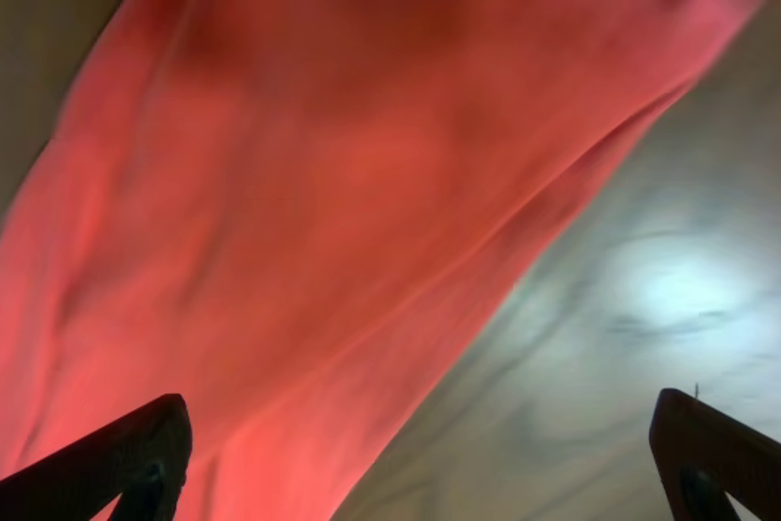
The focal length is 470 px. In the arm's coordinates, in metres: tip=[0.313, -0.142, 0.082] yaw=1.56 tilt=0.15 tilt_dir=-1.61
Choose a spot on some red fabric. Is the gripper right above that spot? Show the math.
Red fabric: at (323, 161)
Spot straight below the gripper: (455, 249)
Gap right in the image ≈ -0.049 m
Gap up in the image ≈ 0.032 m
Image right, in the arm's axes = (cos(yaw), sin(yaw)) = (cos(1.56), sin(1.56)) = (0.011, 1.000)
Image up, in the arm's axes = (-sin(yaw), cos(yaw)) = (-1.000, 0.011)
Move = gap right * image right + gap up * image up = -0.049 * (0.011, 1.000) + 0.032 * (-1.000, 0.011) = (-0.033, -0.049) m
New position = tip + move = (0.313, -0.142) + (-0.033, -0.049) = (0.280, -0.191) m
Distance to move = sqrt((-0.033)^2 + (-0.049)^2) = 0.059 m
Lined up (within 0.02 m)? 0.059 >= 0.02, so no
